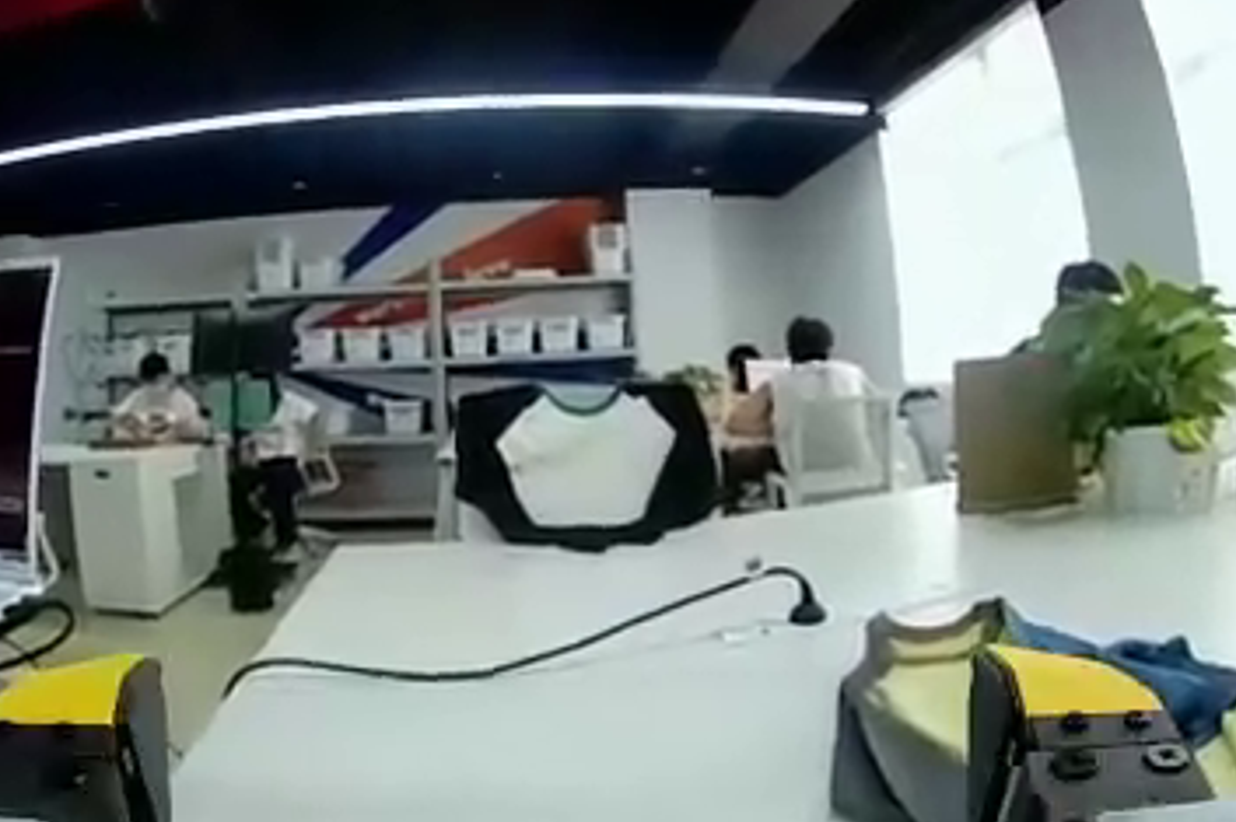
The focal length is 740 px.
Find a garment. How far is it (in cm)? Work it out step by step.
Pixel: (600, 477)
Edge pixels: (456, 469), (711, 462)
Size in the image = sqrt((711 - 456)^2 + (469 - 462)^2) = 255 px
True size ≈ 46.3 cm
Depth = focal length * true size / size in the image = 740 * 46.3 / 255 = 134.4 cm
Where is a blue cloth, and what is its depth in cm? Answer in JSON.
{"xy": [1160, 669], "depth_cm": 31.9}
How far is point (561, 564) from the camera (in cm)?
101.4
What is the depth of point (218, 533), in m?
3.70
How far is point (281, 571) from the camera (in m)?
3.59
